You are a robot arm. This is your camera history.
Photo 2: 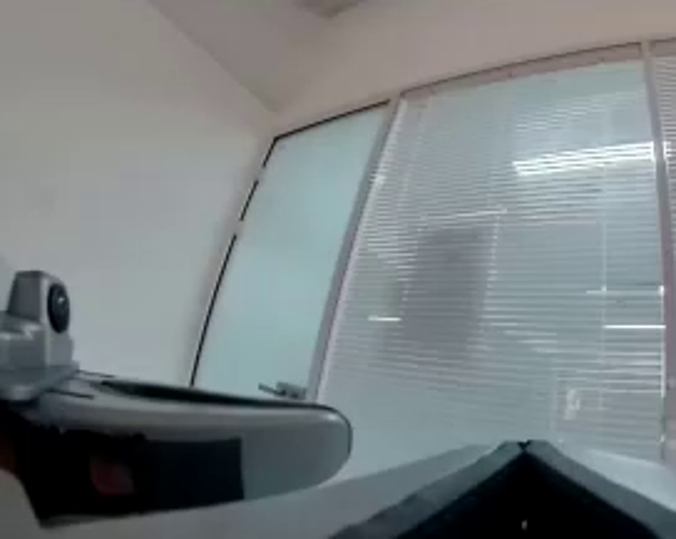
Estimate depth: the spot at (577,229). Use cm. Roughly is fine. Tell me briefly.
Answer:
The depth is 92 centimeters.
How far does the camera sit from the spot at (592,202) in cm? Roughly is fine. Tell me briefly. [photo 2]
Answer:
That's 91 centimeters.
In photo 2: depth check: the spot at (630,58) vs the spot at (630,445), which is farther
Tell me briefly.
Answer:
The spot at (630,58), by depth.
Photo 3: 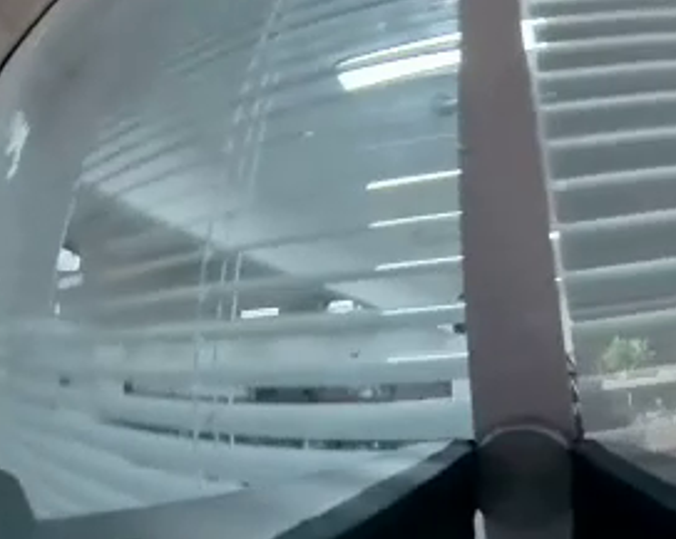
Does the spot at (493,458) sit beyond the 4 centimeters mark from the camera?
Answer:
Yes.
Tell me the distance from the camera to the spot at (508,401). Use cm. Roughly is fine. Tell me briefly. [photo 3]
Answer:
I'd estimate 10 centimeters.
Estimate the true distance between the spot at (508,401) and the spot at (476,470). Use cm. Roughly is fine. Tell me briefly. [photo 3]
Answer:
It's about 2 centimeters.
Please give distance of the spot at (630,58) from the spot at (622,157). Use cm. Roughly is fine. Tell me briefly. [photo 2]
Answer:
49 centimeters
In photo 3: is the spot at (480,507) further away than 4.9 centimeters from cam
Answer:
Yes.
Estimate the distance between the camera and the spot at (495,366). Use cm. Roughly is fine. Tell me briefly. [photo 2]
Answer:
Roughly 97 centimeters from the viewpoint.
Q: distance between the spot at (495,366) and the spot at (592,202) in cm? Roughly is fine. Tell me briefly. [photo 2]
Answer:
Best guess: 57 centimeters.
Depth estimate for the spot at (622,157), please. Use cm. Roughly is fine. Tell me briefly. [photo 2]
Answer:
88 centimeters, roughly.
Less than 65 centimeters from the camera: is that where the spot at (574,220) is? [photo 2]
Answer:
No.
